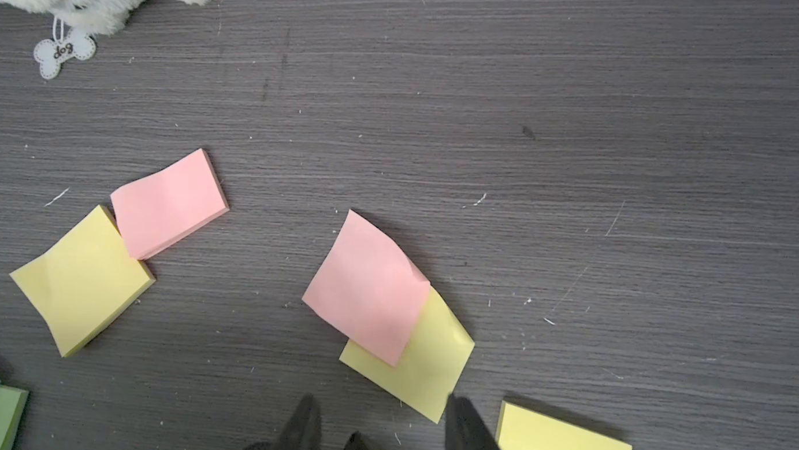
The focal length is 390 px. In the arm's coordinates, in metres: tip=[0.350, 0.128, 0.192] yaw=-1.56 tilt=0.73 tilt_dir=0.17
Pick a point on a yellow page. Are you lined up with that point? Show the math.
Yellow page: at (420, 365)
Going straight down, the gripper lands at: (427, 345)
Offset right in the picture ≈ -0.005 m
Offset up in the picture ≈ -0.012 m
Picture right, in the arm's axes = (cos(yaw), sin(yaw)) = (cos(-1.56), sin(-1.56)) = (0.011, -1.000)
Picture up, in the arm's axes = (-sin(yaw), cos(yaw)) = (1.000, 0.011)
Move = offset right × picture right + offset up × picture up = -0.005 × (0.011, -1.000) + (-0.012) × (1.000, 0.011) = (-0.012, 0.005) m
New position = tip + move = (0.350, 0.128) + (-0.012, 0.005) = (0.338, 0.133) m
Distance to move = √((-0.012)² + 0.005²) = 0.013 m
Lined up (within 0.02 m)? 0.013 < 0.02, so yes
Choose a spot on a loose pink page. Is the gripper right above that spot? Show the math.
Loose pink page: at (366, 287)
Going straight down, the gripper lands at: (427, 345)
Offset right in the picture ≈ -0.041 m
Offset up in the picture ≈ 0.034 m
Picture right, in the arm's axes = (cos(yaw), sin(yaw)) = (cos(-1.56), sin(-1.56)) = (0.011, -1.000)
Picture up, in the arm's axes = (-sin(yaw), cos(yaw)) = (1.000, 0.011)
Move = offset right × picture right + offset up × picture up = -0.041 × (0.011, -1.000) + 0.034 × (1.000, 0.011) = (0.034, 0.041) m
New position = tip + move = (0.350, 0.128) + (0.034, 0.041) = (0.384, 0.169) m
Distance to move = √(0.034² + 0.041²) = 0.053 m
Lined up (within 0.02 m)? 0.053 ≥ 0.02, so no
